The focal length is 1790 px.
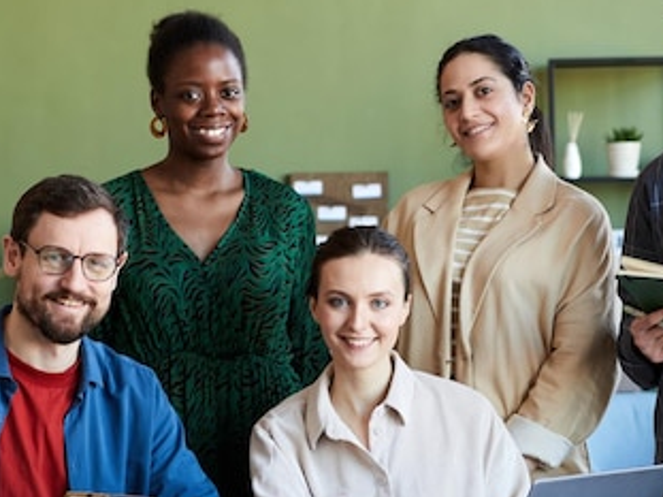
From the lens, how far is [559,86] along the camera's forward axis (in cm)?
673

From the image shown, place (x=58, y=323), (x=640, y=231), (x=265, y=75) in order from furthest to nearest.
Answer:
1. (x=265, y=75)
2. (x=640, y=231)
3. (x=58, y=323)

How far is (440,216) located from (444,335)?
0.22 m

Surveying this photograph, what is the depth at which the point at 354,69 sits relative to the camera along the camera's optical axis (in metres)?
6.77

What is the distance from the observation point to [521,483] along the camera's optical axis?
8.88 feet

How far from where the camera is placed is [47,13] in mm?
6835

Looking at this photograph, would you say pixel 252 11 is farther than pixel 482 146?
Yes

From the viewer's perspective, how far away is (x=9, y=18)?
6.85 metres

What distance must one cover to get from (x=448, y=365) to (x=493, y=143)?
15.6 inches

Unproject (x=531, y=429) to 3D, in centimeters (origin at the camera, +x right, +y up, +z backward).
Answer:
(34, -30, -301)

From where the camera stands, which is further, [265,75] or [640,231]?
[265,75]

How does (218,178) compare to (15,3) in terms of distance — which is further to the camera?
(15,3)

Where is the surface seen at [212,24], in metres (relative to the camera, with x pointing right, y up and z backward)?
(-0.21, 0.39, -3.17)

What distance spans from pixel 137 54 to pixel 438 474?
437 cm

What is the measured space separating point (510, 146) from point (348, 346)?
63cm

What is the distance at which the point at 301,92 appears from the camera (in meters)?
6.79

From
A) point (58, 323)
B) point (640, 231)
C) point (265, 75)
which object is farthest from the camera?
point (265, 75)

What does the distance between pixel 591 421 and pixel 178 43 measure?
0.97 meters

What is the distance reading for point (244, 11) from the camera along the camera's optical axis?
6804 mm

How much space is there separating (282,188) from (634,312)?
69 centimetres

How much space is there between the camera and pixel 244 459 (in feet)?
10.1

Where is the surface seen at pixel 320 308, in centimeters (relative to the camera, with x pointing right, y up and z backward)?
(-2, -9, -278)

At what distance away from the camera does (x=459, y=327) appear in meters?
3.11
